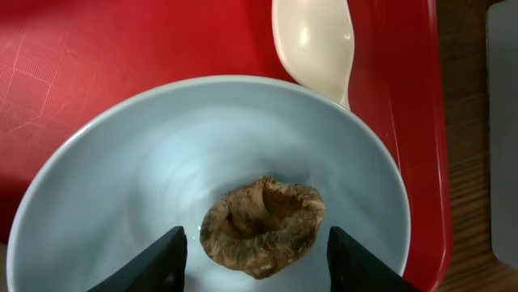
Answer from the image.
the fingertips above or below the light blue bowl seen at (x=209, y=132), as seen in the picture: below
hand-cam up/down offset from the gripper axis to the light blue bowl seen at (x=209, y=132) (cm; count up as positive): +2.9
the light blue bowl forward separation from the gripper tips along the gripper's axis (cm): 3.2
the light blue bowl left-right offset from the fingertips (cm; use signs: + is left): +2.0
